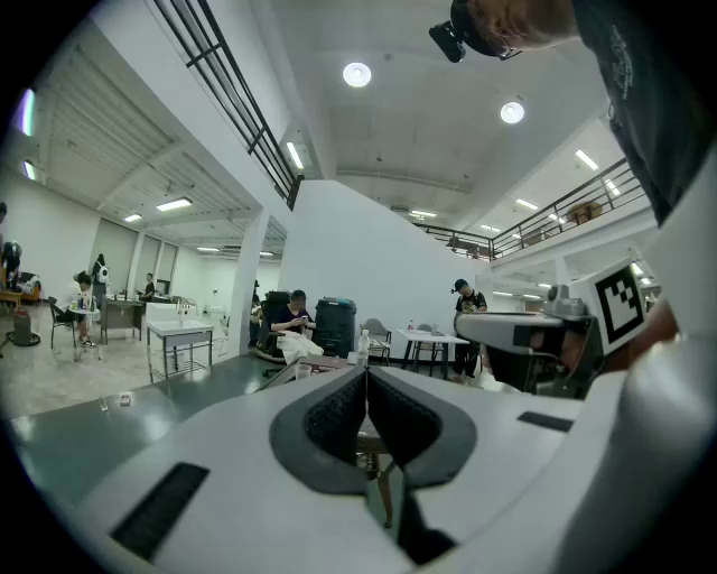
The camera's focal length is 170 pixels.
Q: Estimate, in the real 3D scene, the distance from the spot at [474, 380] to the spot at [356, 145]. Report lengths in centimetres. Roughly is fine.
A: 688 centimetres
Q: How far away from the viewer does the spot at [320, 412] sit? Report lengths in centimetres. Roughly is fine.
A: 8 centimetres
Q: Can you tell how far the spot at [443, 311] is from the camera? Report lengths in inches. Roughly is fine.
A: 124 inches
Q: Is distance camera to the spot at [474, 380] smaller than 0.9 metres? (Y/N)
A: N
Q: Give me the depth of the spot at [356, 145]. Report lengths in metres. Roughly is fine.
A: 4.68 metres
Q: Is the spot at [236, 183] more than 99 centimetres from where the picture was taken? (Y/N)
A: Y
